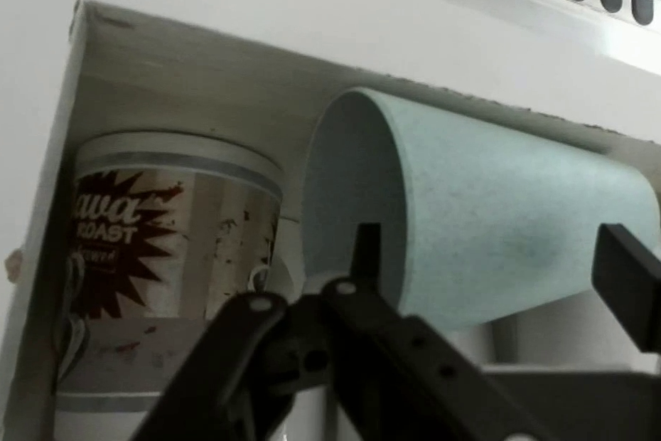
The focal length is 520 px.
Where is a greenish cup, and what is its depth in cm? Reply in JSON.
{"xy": [504, 210], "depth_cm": 16.0}
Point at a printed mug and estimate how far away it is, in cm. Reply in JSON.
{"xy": [170, 227], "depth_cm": 19.5}
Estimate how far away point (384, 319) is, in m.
0.105
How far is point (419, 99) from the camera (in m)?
0.182
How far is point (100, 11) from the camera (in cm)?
13.7
